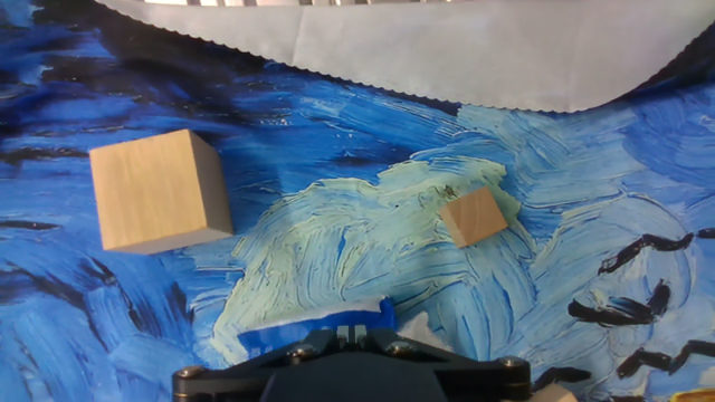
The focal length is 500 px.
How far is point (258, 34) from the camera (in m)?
0.34
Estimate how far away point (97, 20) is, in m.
0.34
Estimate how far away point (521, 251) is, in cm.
33.6
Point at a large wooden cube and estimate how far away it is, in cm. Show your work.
Pixel: (158, 176)
Endpoints: (97, 206), (223, 180)
Span in the image = √((223 − 97)² + (206 − 180)²) = 129 px
Real span ≈ 7.5 cm
Distance = focal length × real span / span in the image = 500 × 7.5 / 129 = 29.1 cm
